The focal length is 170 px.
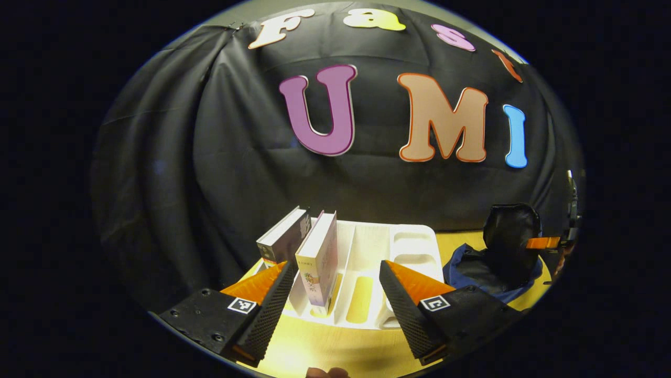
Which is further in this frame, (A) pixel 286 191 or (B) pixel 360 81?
(A) pixel 286 191

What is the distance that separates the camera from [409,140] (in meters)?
0.421

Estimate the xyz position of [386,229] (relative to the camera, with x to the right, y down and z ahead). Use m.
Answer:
(0.118, 0.099, 0.366)

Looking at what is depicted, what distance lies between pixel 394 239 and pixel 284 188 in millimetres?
416

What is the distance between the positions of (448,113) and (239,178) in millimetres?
743

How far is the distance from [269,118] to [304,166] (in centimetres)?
22.7

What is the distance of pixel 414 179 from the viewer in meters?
0.476

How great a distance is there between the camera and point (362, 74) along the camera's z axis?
37.4 cm

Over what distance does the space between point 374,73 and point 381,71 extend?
1.04 inches

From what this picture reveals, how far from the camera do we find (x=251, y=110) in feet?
1.561

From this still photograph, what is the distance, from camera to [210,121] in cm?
46.2

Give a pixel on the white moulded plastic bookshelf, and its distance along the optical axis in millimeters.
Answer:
(377, 252), 384 millimeters

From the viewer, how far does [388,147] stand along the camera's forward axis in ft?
1.473

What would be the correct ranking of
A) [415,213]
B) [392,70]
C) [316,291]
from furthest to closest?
[415,213], [392,70], [316,291]

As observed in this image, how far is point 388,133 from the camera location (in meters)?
0.432

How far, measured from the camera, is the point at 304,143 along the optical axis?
1.644 ft

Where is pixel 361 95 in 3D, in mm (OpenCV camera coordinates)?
(74, -309, 403)

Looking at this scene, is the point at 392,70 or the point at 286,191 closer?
the point at 392,70
